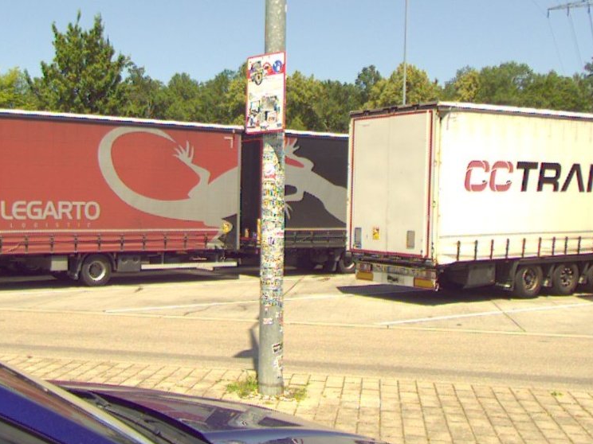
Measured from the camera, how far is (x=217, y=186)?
68.5ft

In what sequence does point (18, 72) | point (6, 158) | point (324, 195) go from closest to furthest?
point (6, 158) < point (324, 195) < point (18, 72)

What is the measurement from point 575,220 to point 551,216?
833 mm

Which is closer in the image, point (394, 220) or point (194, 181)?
point (394, 220)

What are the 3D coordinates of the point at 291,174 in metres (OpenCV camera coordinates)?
(-0.23, -1.28, 22.41)

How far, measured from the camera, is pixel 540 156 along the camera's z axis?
61.0 feet

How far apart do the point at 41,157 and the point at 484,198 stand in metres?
9.86

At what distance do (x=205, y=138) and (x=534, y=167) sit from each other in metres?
7.91

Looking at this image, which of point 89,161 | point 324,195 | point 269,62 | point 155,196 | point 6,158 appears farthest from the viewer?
point 324,195

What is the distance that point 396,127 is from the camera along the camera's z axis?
56.1ft

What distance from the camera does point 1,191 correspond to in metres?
17.0

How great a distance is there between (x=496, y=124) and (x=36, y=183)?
1027 centimetres

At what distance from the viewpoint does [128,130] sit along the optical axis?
19075 mm

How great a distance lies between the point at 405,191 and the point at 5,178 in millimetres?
8771

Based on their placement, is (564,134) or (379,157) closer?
(379,157)

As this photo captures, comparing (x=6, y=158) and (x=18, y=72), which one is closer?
(x=6, y=158)

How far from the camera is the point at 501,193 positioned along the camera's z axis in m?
17.9

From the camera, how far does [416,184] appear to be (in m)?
16.7

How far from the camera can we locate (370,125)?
17.8 m

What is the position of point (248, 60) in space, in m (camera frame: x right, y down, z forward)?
(-0.43, -1.31, 6.65)

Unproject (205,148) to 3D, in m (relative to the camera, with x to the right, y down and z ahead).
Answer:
(-2.44, -1.85, 20.53)

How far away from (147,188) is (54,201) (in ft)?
8.19

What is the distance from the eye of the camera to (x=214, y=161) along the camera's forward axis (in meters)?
20.7
